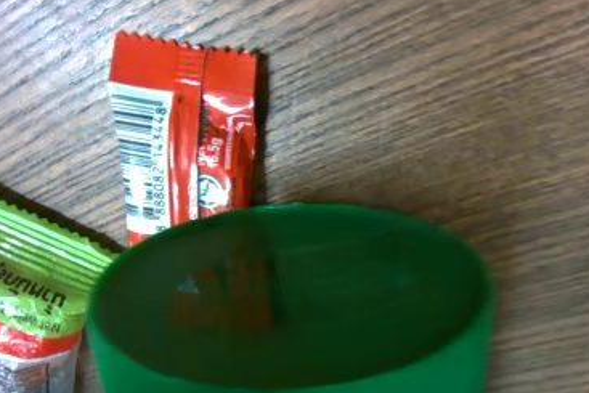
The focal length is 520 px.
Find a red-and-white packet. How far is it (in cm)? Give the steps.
Location: (182, 84)
Edges: (119, 138), (256, 141)
Size in pixels = √((256 - 119)² + (141 - 138)²) = 137 px
True size ≈ 3.1 cm
Depth = focal length · true size / size in pixels = 520 · 3.1 / 137 = 11.8 cm
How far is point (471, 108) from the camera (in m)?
0.103
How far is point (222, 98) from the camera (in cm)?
11.0
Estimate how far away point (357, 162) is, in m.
0.113
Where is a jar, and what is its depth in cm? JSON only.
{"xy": [289, 320], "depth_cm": 8.0}
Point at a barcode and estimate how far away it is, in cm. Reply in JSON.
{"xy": [140, 105], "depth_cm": 11.3}
